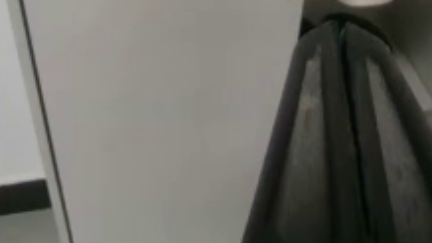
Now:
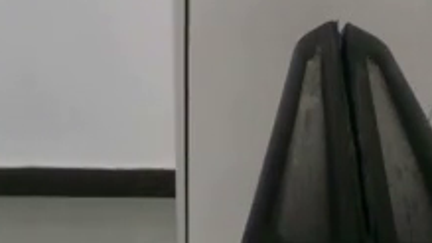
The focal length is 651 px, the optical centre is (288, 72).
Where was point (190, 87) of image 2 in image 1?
[41, 87]
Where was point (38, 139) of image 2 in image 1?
out of view
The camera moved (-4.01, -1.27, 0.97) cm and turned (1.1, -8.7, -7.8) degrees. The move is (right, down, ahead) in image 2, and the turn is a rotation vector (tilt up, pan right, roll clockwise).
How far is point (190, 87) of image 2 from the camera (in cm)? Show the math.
Same point in image 1: (41, 87)
Lens distortion: small
Corrected for the turn = (41, 87) rotated by (-1.1, 8.7, 7.8) degrees = (148, 73)
Parallax in x = 148 - 190 = -42 px
Pixels from centre = 148 - 288 = -140 px
Depth = (focal length * move right - pixels from centre * move ahead) / parallax = (651 * (-4.01) - (-140) * 0.97) / (-42) = (-2610.51 - (-135.8)) / (-42) = -2474.71 / (-42) = 58.9 cm
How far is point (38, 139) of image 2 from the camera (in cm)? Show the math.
Same point in image 1: out of view, so can't triangulate
Estimated depth: about 103.4 cm
